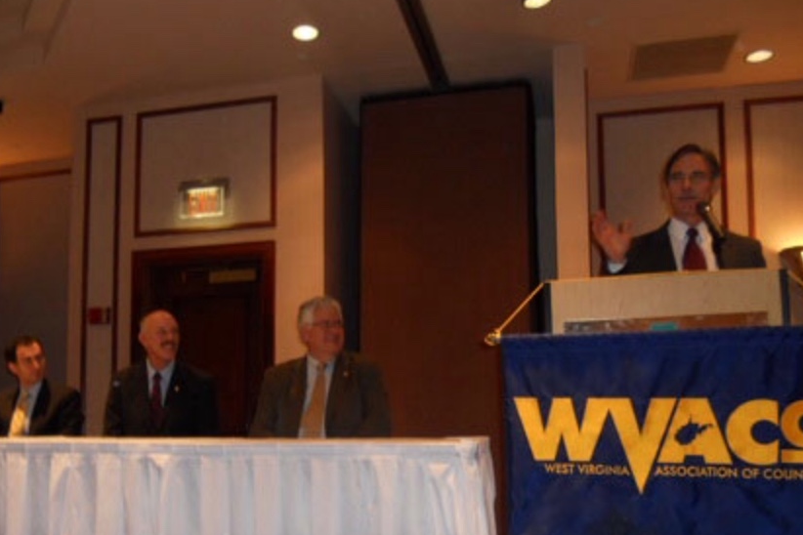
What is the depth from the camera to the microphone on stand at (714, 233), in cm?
211.3
